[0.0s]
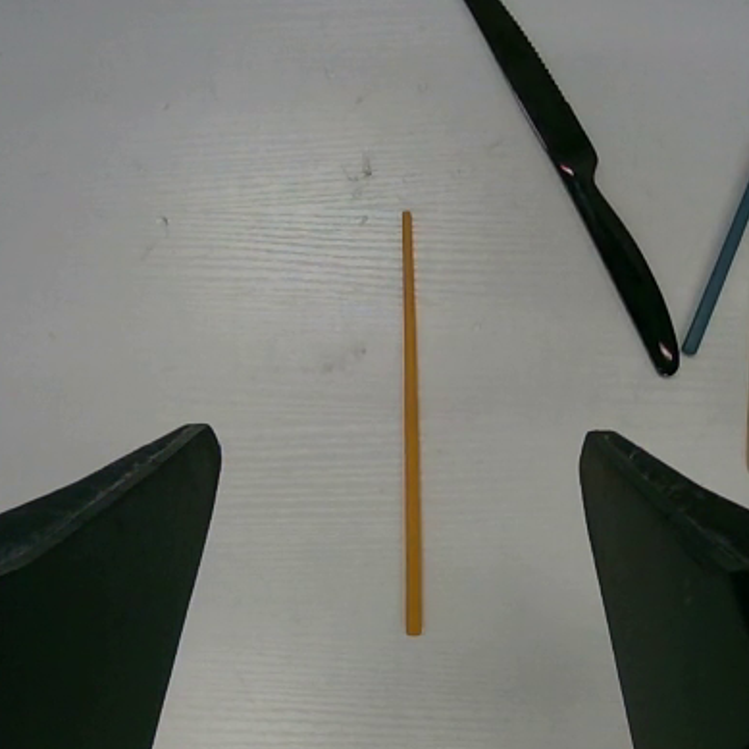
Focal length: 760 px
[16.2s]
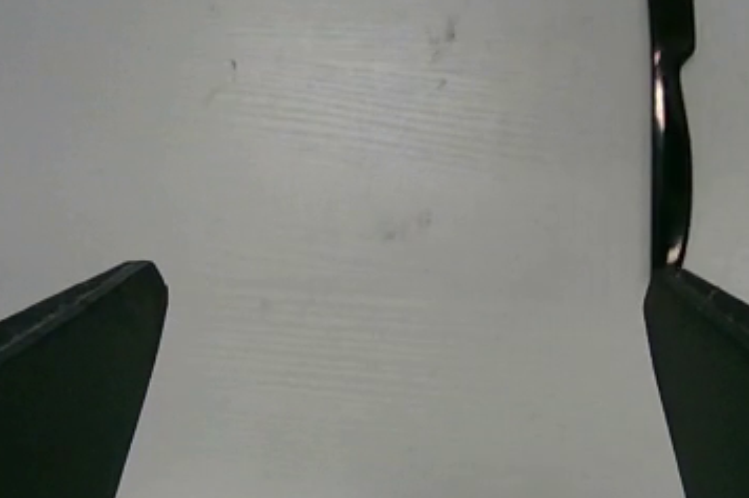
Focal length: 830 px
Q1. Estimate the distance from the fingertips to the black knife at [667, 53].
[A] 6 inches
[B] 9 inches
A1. B

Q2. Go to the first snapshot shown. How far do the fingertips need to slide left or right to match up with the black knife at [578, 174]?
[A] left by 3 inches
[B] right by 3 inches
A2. B

